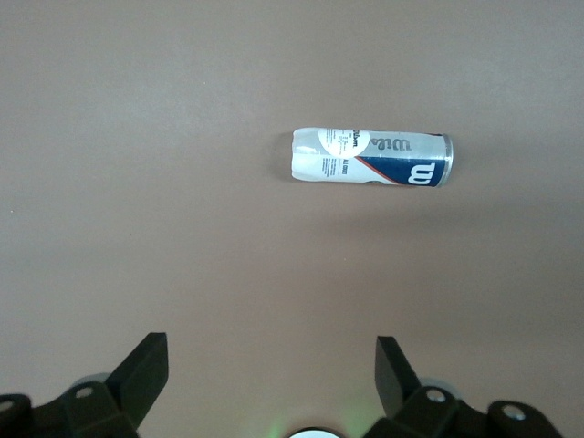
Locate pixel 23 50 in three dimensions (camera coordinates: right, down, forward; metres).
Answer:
(-0.399, -0.253, 0.516)

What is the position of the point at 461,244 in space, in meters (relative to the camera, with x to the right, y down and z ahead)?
(0.273, 0.035, 0.578)

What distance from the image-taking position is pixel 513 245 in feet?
1.889

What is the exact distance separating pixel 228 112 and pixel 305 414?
0.563 metres

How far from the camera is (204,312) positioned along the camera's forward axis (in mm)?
620

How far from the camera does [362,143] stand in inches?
18.62

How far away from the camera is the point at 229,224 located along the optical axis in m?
0.577

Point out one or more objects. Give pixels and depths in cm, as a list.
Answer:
- Wilson ball can (371,157): 47.1 cm

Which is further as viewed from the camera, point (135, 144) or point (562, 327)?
point (562, 327)

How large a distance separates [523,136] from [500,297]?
0.269m

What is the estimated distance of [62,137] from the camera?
54.7cm

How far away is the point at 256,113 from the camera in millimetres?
532

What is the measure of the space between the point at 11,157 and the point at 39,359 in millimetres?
373

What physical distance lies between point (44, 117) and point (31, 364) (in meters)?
0.455

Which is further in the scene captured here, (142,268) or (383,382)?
(142,268)

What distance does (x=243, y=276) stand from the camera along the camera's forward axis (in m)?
0.600

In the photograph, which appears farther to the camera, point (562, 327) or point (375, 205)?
point (562, 327)

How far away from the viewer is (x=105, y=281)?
0.608m
